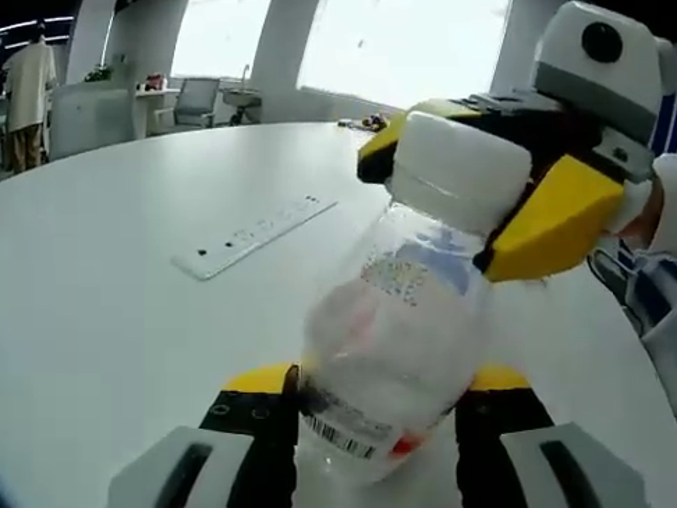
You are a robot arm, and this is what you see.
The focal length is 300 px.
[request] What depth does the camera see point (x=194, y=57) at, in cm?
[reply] Somewhere near 295.2 centimeters.
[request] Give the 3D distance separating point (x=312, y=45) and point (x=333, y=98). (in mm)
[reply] They're about 627 millimeters apart.
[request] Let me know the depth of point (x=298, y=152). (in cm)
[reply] Point (x=298, y=152) sits about 75.3 centimeters away.
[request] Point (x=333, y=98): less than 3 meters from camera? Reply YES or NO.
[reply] YES.
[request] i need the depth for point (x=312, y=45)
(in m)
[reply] It's roughly 2.310 meters from the lens.
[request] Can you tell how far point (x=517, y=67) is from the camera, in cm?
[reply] 164.1 centimeters or so.
